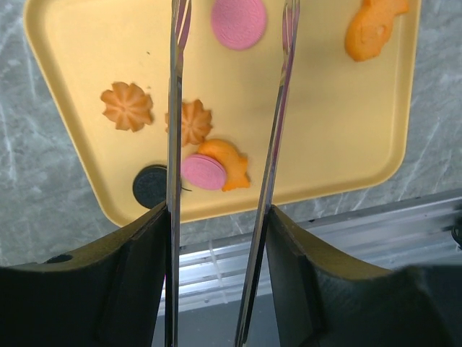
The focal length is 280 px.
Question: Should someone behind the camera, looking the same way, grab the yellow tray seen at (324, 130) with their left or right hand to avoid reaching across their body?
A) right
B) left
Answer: A)

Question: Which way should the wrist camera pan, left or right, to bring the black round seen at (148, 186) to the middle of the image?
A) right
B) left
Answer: B)

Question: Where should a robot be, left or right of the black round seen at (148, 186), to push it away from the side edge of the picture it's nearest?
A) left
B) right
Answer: A)

